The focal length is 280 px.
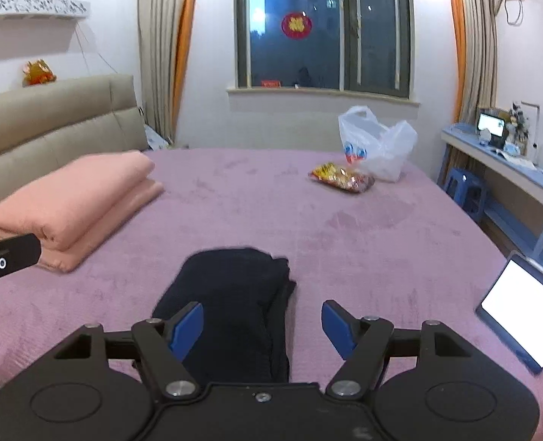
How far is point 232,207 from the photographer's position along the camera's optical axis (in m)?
1.009

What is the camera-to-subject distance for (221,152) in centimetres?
169.7

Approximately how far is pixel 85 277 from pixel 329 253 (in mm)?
674

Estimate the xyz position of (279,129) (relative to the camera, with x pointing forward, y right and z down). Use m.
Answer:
(2.279, 0.066, -0.766)

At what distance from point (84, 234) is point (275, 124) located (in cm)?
186.7

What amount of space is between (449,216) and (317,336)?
80.7cm

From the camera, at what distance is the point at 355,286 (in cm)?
62.2

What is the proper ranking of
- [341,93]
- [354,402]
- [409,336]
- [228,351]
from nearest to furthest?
1. [354,402]
2. [409,336]
3. [228,351]
4. [341,93]

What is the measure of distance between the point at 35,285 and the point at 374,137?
1586 mm

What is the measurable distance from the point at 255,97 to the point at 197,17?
94.4cm

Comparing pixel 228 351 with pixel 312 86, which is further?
pixel 312 86

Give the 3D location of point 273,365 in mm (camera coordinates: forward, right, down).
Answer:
(420, 4, 238)

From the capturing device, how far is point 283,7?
6.213 feet

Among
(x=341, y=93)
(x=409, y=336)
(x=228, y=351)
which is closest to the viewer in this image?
(x=409, y=336)

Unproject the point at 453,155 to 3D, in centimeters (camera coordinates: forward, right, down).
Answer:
(204.9, 158.5, -58.9)

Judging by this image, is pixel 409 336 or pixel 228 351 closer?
pixel 409 336

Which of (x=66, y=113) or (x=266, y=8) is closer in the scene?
(x=66, y=113)

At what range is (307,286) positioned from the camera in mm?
626

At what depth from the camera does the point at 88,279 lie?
62.9cm

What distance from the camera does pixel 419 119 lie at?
6.737ft

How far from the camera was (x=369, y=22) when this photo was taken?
1.837 meters

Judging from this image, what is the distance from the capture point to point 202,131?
2.385 meters

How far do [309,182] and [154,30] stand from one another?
1.994 m
